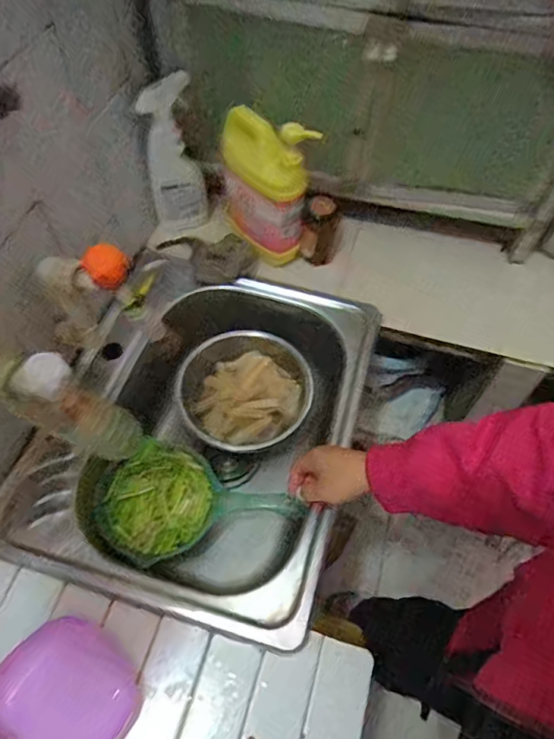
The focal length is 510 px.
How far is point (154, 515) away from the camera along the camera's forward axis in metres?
0.712

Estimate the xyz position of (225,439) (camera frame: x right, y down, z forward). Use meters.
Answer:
(-0.082, 0.112, 0.818)

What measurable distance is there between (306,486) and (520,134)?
1.998ft

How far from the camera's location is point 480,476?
0.455 metres

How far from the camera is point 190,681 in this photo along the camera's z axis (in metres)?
0.557

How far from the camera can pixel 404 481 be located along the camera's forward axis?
494mm

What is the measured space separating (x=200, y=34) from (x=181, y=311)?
392 millimetres

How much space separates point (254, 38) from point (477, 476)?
0.609 meters

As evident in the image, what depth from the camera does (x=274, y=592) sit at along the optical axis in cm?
59.9

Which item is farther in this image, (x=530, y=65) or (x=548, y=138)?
(x=548, y=138)

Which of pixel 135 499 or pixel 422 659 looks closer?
pixel 135 499

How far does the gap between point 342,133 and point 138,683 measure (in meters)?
0.754

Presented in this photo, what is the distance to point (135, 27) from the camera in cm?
67.9

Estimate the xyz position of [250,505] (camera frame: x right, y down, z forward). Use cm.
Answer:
(-3.8, 19.3, 72.5)

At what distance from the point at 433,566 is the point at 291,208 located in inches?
38.69

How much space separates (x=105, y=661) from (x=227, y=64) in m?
0.763

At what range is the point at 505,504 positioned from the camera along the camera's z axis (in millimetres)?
447

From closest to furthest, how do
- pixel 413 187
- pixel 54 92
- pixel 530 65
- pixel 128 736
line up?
1. pixel 128 736
2. pixel 54 92
3. pixel 530 65
4. pixel 413 187

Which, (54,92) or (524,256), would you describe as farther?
(524,256)

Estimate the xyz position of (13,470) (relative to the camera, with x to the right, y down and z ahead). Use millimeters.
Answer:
(-325, 125, 629)

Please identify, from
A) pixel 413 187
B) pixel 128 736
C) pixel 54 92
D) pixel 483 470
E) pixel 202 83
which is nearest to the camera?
pixel 483 470

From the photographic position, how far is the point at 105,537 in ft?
2.258

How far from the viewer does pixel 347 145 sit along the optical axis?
0.763 m
